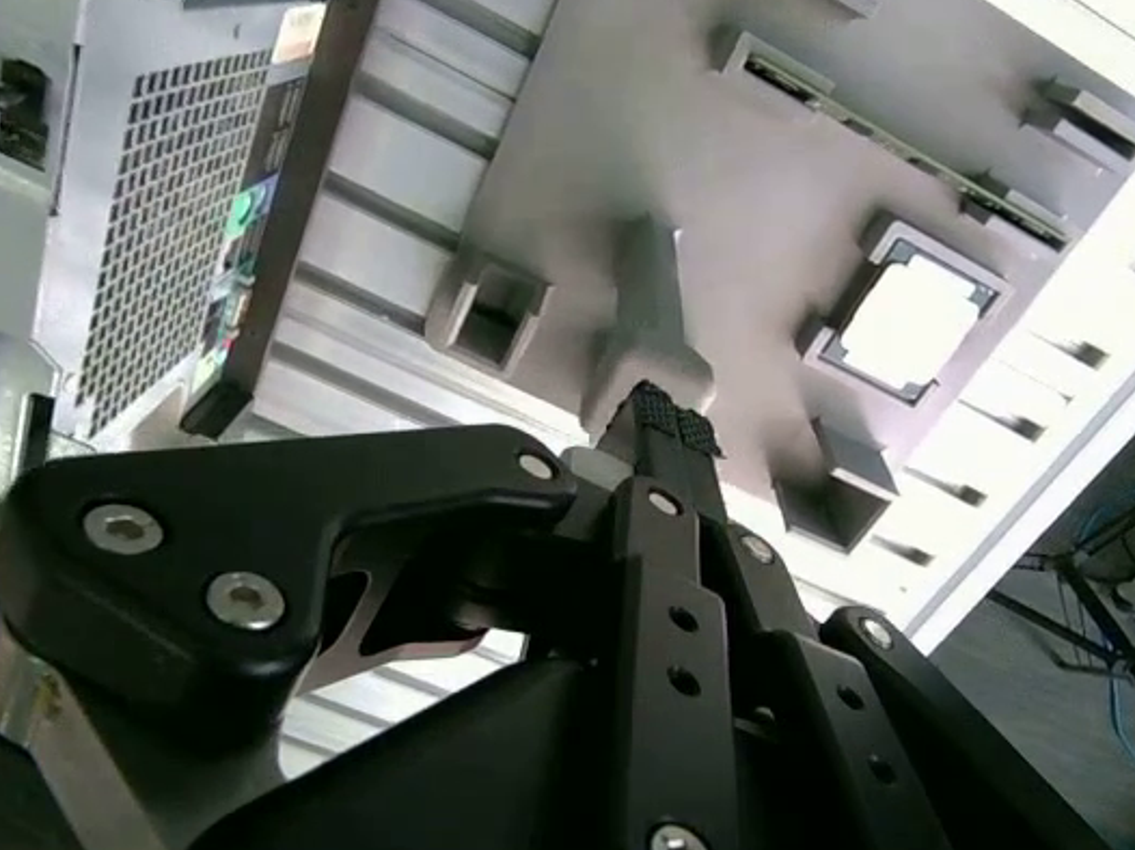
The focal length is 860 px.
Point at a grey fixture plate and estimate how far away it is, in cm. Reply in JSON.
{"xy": [624, 130], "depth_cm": 31.8}
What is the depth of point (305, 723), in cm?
49.9
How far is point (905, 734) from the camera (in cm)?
10.6
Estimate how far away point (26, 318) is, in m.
0.190
